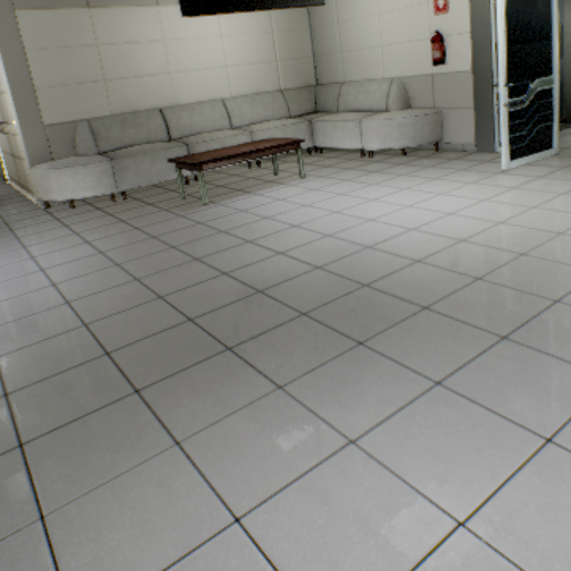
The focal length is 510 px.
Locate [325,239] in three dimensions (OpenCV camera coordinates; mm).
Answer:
(341, -412, 4238)

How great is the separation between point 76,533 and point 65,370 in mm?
1175

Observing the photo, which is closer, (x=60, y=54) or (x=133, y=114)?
(x=60, y=54)

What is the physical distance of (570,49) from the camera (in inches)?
284

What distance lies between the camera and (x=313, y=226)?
4.60 meters

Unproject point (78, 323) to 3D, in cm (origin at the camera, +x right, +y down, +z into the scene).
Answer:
(-132, 21, 343)

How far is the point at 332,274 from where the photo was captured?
11.6 ft

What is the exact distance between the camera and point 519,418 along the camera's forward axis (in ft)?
6.59

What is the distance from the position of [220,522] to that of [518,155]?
5299mm

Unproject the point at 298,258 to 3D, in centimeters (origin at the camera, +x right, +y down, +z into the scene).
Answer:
(11, -23, 392)

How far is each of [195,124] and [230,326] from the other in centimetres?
554

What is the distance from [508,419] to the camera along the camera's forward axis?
201 cm

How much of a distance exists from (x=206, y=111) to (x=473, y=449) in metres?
7.09

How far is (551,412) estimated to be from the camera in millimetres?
2009

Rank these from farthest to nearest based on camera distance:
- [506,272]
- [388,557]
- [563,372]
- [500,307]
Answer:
[506,272] → [500,307] → [563,372] → [388,557]

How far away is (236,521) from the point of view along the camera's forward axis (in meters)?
1.81

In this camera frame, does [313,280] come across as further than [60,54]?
No

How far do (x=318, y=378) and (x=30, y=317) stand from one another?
2.24m

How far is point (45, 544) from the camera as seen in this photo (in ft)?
6.13

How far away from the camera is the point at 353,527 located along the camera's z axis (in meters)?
1.71

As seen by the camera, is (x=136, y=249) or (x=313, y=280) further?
(x=136, y=249)

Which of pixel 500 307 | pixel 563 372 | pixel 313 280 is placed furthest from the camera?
pixel 313 280

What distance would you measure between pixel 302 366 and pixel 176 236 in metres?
2.78
